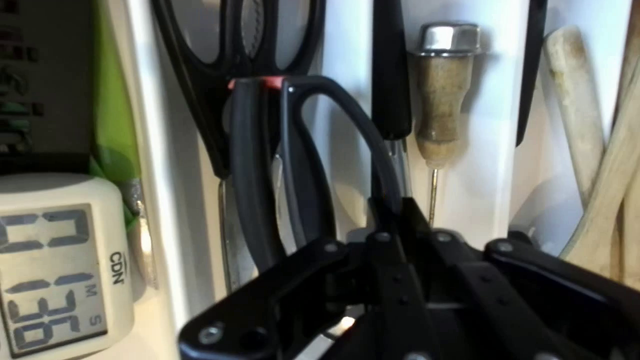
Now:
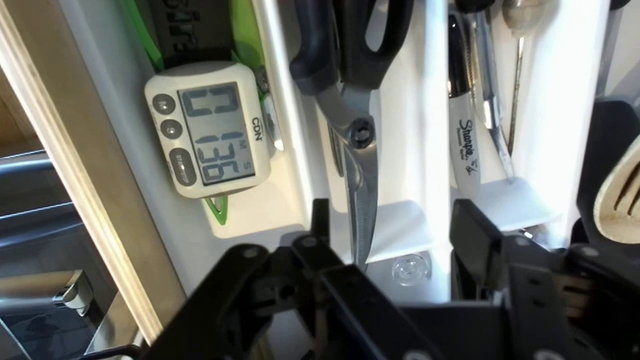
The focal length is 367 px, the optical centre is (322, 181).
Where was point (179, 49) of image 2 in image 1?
[3, 151]
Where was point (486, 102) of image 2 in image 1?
hidden
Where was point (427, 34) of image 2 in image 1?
[348, 161]
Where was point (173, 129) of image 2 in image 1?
out of view
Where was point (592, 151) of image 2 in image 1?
hidden
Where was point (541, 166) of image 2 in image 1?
hidden
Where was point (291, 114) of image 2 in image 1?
[170, 250]
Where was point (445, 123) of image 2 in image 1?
hidden
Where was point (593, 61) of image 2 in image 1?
[505, 199]
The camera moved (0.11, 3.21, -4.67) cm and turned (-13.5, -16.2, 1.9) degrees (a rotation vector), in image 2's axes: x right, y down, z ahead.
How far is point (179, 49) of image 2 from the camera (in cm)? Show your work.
Same point in image 1: (3, 151)
Lens distortion: small
Without the rotation = (3, 151) rotated by (13.5, 16.2, -1.9) degrees = (142, 81)
Parallax in x = 142 - 179 = -37 px
Pixels from centre = 142 - 322 = -180 px
Depth = (focal length * move right - pixels from centre * move ahead) / parallax = (367 * 0.11 - (-180) * (-4.67)) / (-37) = (40.37 - 840.6) / (-37) = -800.23 / (-37) = 21.6 cm
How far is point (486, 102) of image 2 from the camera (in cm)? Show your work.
Same point in image 1: hidden, so can't triangulate
Depth ≈ 25.9 cm
